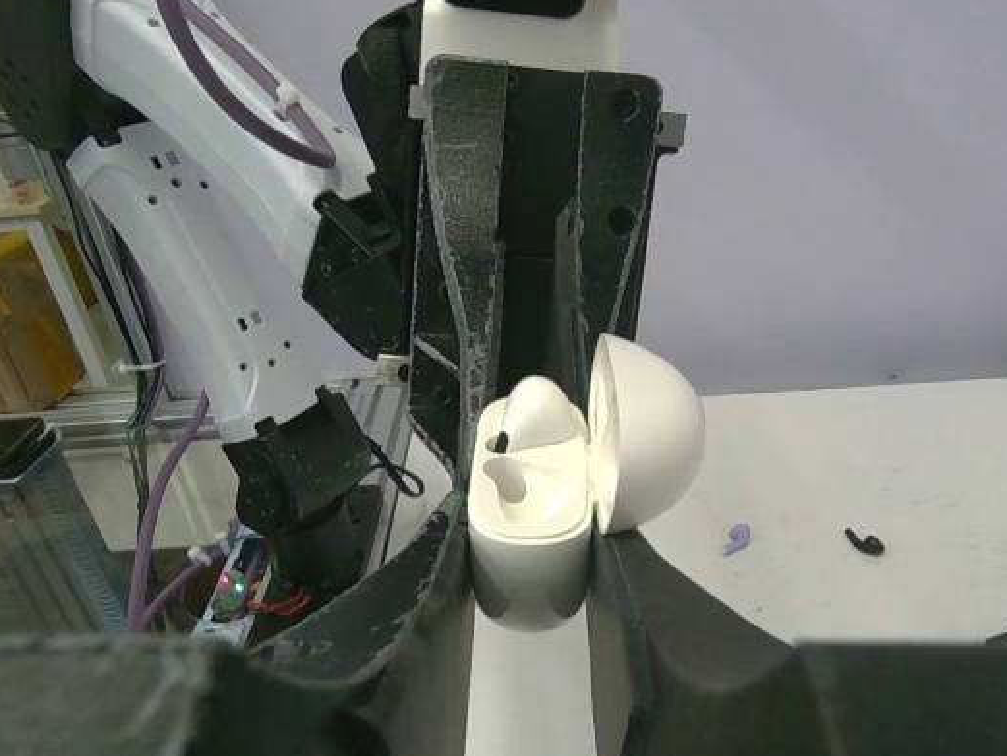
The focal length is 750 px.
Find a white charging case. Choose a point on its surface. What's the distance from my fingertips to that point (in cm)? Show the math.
Where the fingertips would meet: at (532, 508), depth ≈ 14.9 cm
White charging case: at (625, 466), depth ≈ 11.5 cm
Forward = object depth − fingertip depth = 11.5 − 14.9 = -3.4 cm
Right of the fingertips ≈ 1.4 cm
Down from the fingertips ≈ -1.0 cm
Straight-line distance = √(forward² + right² + down²) = √((-3.4)² + 1.4² + (-1.0)²) = 3.8 cm
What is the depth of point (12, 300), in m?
0.78
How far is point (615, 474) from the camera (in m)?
0.12
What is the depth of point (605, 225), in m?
0.19
